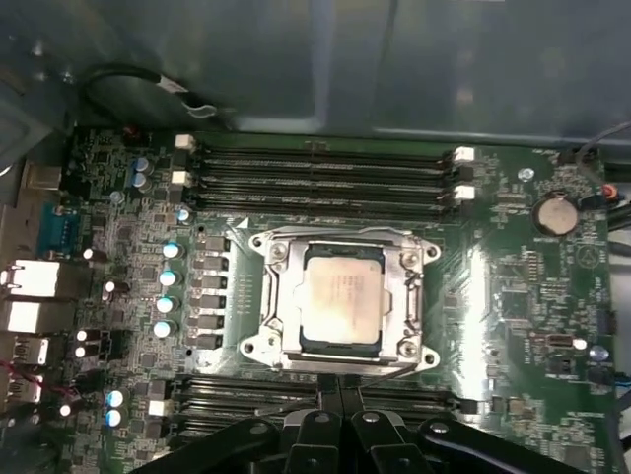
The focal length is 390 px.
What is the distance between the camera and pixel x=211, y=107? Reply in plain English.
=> Roughly 201 millimetres from the viewpoint.
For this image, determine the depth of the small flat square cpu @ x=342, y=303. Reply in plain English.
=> The camera is 201 millimetres from the small flat square cpu @ x=342, y=303.
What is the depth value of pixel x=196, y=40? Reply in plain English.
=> 152 millimetres, roughly.
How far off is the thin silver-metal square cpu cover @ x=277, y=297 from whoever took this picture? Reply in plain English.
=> Close to 205 millimetres.
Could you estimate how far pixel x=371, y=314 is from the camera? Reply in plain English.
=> 200 millimetres.
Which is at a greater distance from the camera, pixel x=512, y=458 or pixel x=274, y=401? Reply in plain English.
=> I think pixel x=274, y=401.
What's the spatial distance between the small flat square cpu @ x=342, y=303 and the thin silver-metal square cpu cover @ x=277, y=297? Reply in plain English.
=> About 34 millimetres, straight-line.
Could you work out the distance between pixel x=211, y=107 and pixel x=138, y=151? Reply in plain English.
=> Roughly 56 millimetres.
